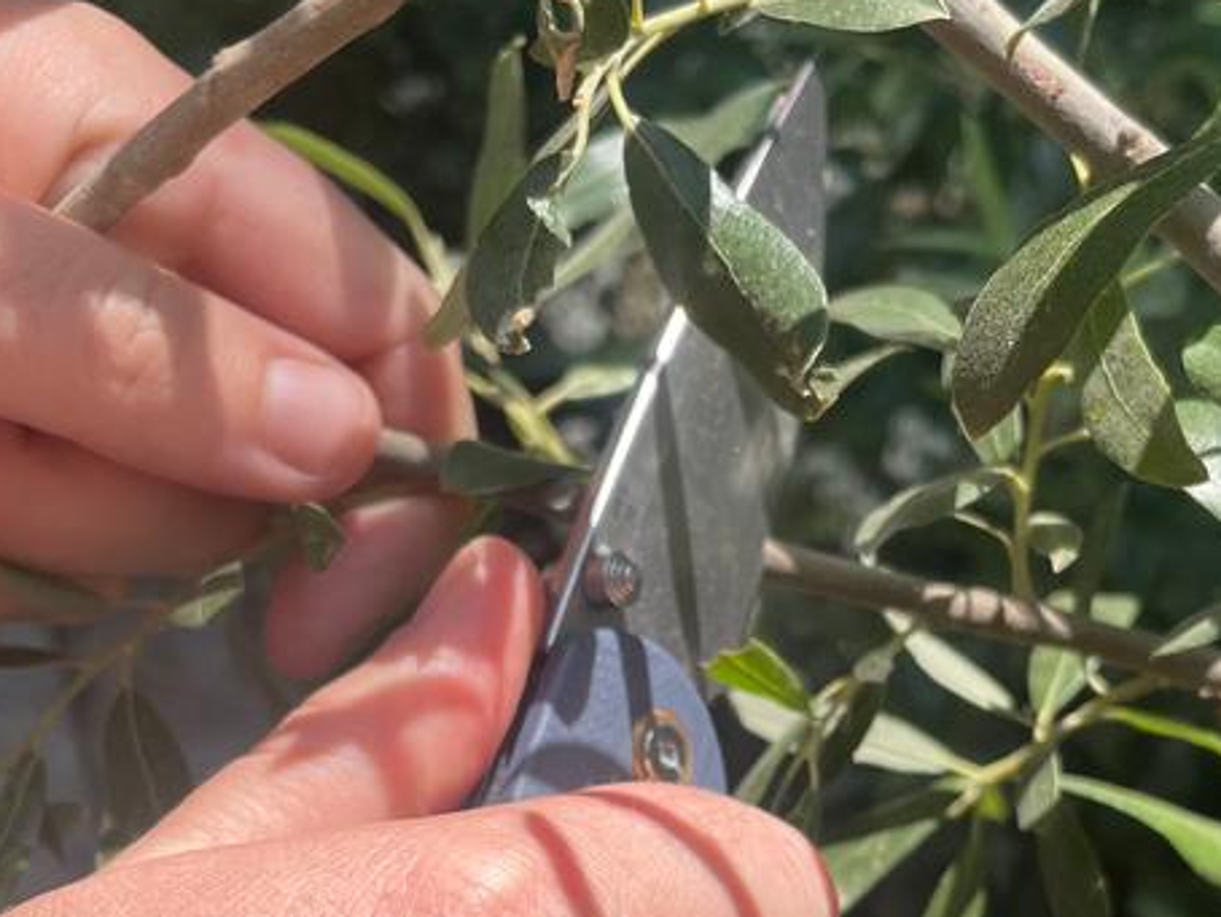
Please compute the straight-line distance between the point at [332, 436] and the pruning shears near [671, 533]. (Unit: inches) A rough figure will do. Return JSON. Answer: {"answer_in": 2}
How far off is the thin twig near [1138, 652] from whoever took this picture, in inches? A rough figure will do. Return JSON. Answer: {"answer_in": 18}
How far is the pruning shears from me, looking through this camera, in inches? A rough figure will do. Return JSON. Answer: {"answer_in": 19}
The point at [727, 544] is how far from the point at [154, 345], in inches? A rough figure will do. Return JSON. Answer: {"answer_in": 3}
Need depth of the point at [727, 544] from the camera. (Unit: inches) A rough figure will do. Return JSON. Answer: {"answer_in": 19}
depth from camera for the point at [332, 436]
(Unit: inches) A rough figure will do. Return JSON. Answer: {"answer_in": 19}
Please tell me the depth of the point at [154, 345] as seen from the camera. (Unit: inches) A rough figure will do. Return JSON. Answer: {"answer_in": 18}
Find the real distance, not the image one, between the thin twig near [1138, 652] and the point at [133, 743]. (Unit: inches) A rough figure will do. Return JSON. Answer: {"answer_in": 6}
